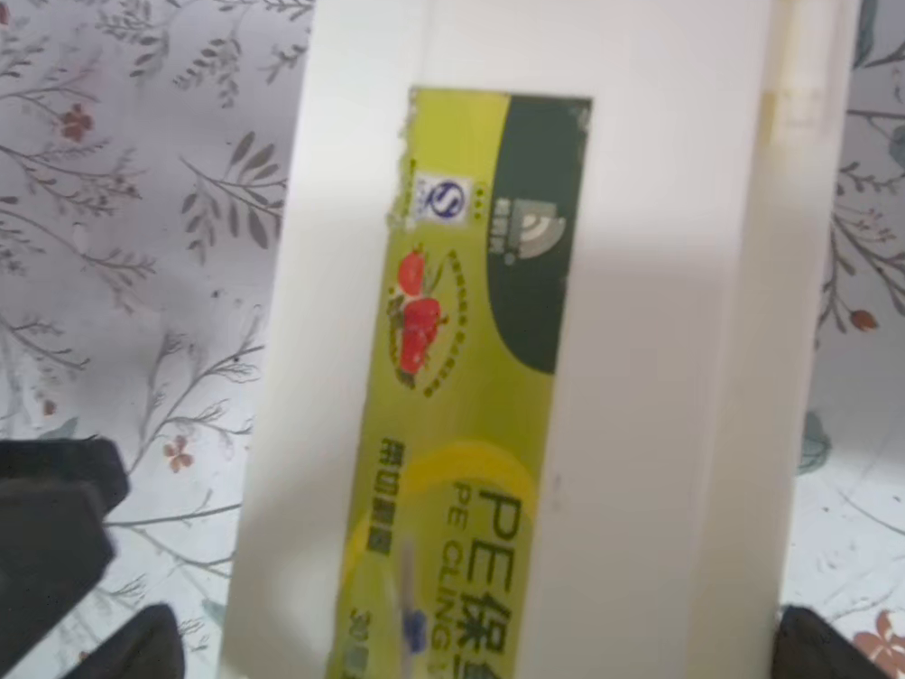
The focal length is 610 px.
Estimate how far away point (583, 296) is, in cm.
9.9
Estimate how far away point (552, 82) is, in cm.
10.2
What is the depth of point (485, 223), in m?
0.103
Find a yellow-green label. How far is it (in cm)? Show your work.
Location: (481, 227)
Opposite edges: (356, 464), (539, 490)
Size in pixels = sqrt((539 - 356)^2 + (490 - 464)^2) = 185 px
Actual size: about 3.2 cm
Depth = focal length * actual size / size in pixels = 610 * 3.2 / 185 = 10.6 cm
